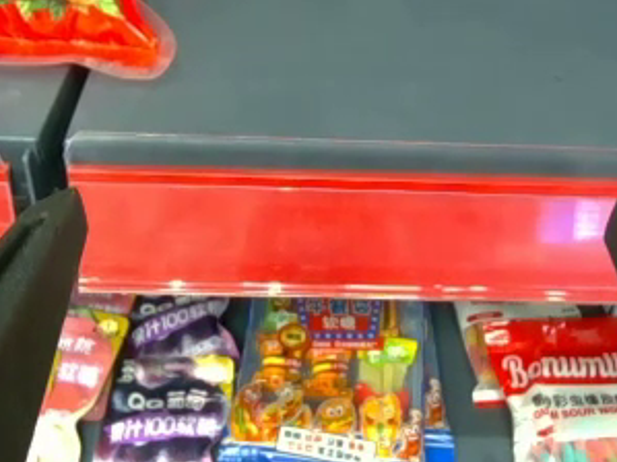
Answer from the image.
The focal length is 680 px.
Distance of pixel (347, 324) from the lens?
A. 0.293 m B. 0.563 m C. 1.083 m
B. 0.563 m
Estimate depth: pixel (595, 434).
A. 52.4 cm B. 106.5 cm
A. 52.4 cm
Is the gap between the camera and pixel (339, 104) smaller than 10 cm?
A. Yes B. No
B. No
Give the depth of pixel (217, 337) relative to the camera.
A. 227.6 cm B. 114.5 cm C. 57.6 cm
C. 57.6 cm
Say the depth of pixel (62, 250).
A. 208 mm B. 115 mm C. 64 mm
B. 115 mm
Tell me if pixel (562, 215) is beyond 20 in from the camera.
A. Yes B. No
B. No
